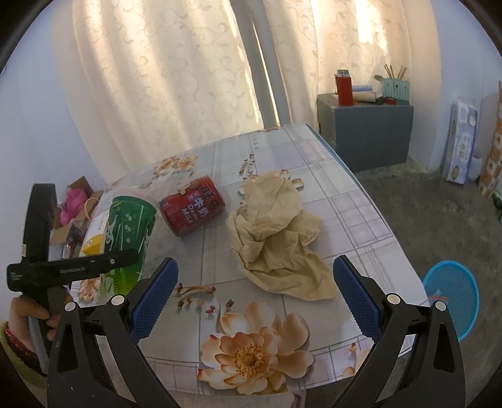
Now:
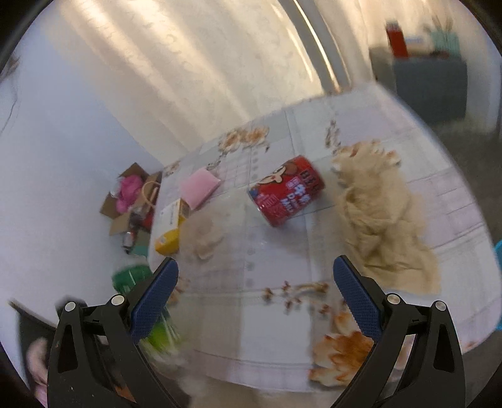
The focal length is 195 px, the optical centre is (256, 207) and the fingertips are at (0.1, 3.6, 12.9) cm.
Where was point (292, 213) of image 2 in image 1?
[193, 224]
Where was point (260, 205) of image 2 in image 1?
[165, 213]
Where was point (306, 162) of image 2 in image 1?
[209, 181]
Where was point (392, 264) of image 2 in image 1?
[276, 270]
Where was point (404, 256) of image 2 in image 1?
[290, 262]
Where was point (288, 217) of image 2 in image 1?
[190, 228]
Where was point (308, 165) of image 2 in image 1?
[210, 184]
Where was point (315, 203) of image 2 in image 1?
[216, 219]
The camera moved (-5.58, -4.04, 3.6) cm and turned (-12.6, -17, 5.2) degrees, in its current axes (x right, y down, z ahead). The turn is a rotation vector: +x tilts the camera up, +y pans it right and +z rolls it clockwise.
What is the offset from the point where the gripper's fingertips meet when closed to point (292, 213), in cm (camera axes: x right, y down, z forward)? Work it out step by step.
In image 1: (193, 224)
Lens distortion: too large to triangulate
Depth by eye ≈ 25.0 cm
Right of the camera ≈ 4.7 cm
Down from the camera ≈ 0.9 cm
Offset = (right, down, depth) - fingertips = (4.7, 0.9, 25.0) - (0.1, 3.6, 12.9) = (4.6, -2.7, 12.1) cm
Between the fingers? no
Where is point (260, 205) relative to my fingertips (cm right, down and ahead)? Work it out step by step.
In image 1: (165, 213)
Lens distortion: too large to triangulate
Depth by eye ≈ 23.6 cm
Right of the camera = (x - centre x) * depth / focal length = (260 - 256) * 23.6 / 195 = 0.5 cm
Down from the camera = (y - centre y) * depth / focal length = (205 - 207) * 23.6 / 195 = -0.2 cm
Offset = (right, down, depth) - fingertips = (0.5, -0.2, 23.6) - (0.1, 3.6, 12.9) = (0.4, -3.8, 10.7) cm
Between the fingers? no
